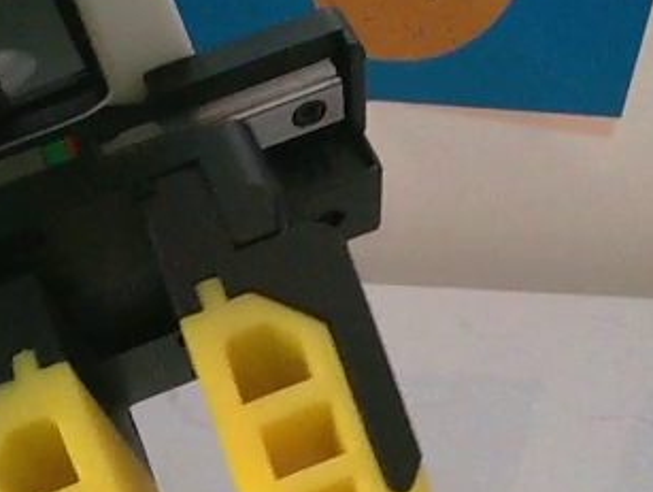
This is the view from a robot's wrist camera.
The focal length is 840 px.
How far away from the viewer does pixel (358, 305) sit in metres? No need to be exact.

0.12 m

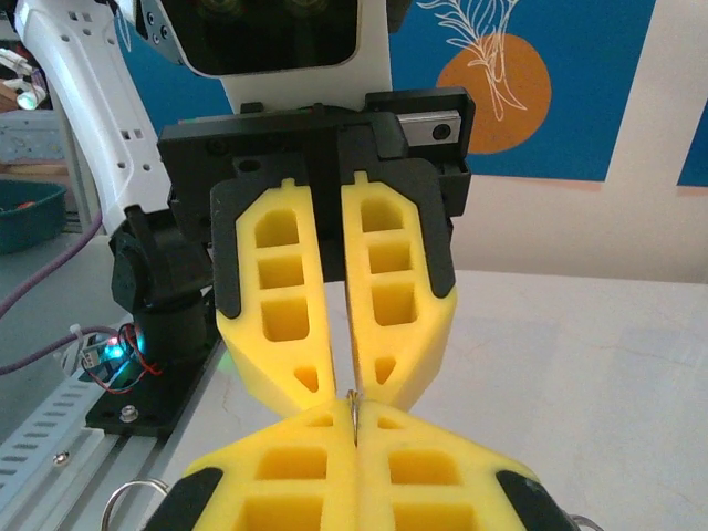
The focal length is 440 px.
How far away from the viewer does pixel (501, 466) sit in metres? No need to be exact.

0.06 m

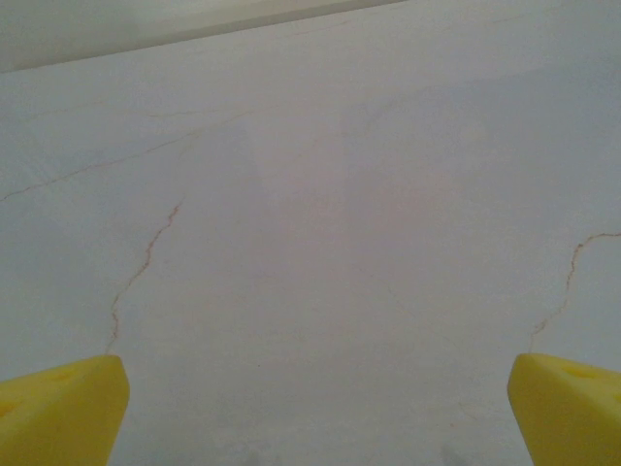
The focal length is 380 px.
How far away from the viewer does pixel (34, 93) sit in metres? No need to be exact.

0.33 m

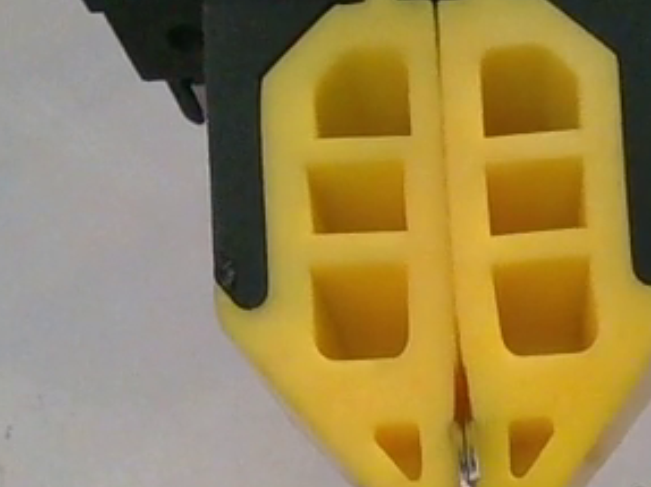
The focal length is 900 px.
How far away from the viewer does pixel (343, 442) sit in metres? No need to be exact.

0.09 m

